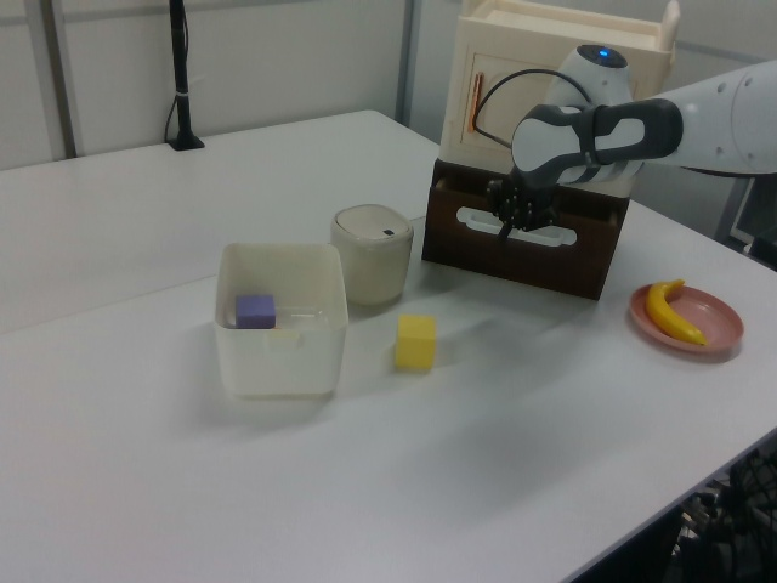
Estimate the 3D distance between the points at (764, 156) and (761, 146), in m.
0.01
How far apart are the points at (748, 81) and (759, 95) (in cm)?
2.6
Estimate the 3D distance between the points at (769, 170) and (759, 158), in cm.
2.2
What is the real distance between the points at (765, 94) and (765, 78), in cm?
1.9
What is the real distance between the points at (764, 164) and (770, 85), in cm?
7.5
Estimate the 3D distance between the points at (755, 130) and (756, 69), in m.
0.07
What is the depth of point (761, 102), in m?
0.68
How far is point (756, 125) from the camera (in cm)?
69.1
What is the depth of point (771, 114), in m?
0.68
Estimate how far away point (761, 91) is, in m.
0.69
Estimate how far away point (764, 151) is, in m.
0.70
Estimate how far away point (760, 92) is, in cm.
68.7
